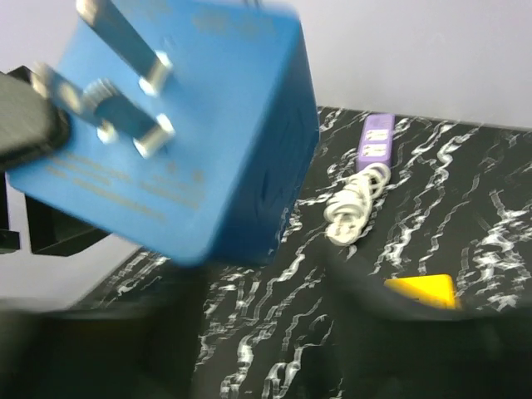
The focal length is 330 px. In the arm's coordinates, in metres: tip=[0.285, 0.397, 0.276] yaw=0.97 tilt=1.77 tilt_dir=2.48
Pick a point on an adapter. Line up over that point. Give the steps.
Adapter: at (187, 96)
Going straight down, the gripper lands: below the image
Offset right in the image ≈ 0.012 m
Offset up in the image ≈ -0.035 m (measured in the arm's xy plane; from this camera angle, the point appears above the landing spot)
Image right, in the arm's axes = (cos(yaw), sin(yaw)) = (cos(0.97), sin(0.97)) = (0.565, 0.825)
Image up, in the arm's axes = (-sin(yaw), cos(yaw)) = (-0.825, 0.565)
Move = offset right × image right + offset up × image up = 0.012 × (0.565, 0.825) + (-0.035) × (-0.825, 0.565) = (0.036, -0.010) m
Goal = tip + move = (0.285, 0.397) + (0.036, -0.010) = (0.321, 0.387) m
Length of the move = √(0.036² + (-0.010)²) = 0.037 m
Lined up before the move (within 0.02 m)? 0.037 ≥ 0.02, so no
